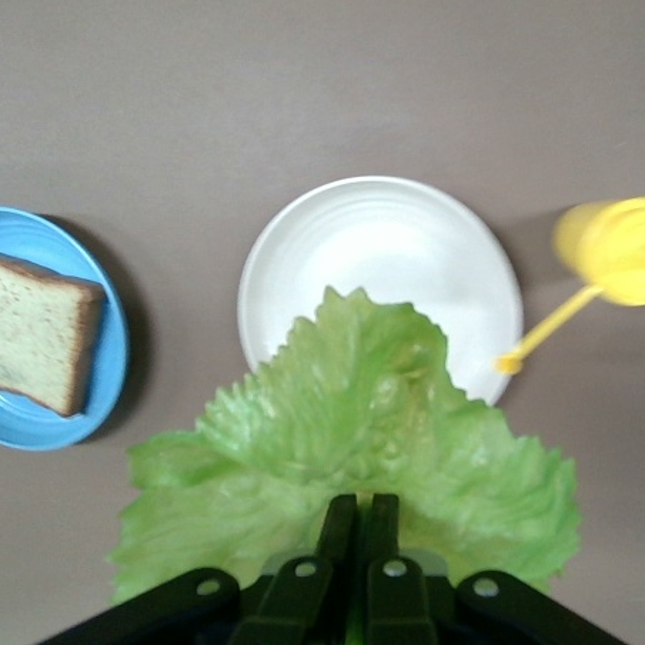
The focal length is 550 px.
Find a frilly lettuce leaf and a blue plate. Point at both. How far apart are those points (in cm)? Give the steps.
Frilly lettuce leaf: at (357, 410), depth ≈ 15.8 cm
Blue plate: at (7, 418), depth ≈ 48.1 cm
Offset in the image plane ≈ 33.9 cm
Depth offset = 48.1 − 15.8 = 32.3 cm
Straight-line distance = √(offset in the image plane² + depth offset²) = √(33.9² + 32.3²) = 46.8 cm
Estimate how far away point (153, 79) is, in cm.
40.7
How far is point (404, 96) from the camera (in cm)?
37.9
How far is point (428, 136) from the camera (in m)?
0.382
